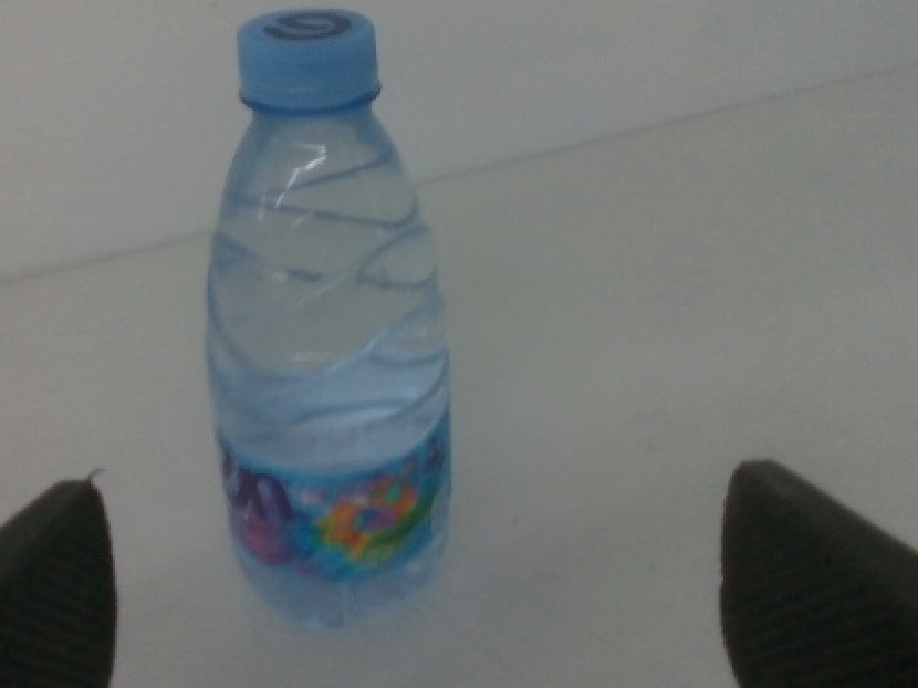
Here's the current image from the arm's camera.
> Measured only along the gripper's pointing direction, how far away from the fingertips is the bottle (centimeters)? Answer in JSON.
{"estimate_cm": 11}
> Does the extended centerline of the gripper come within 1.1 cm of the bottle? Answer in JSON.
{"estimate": false}
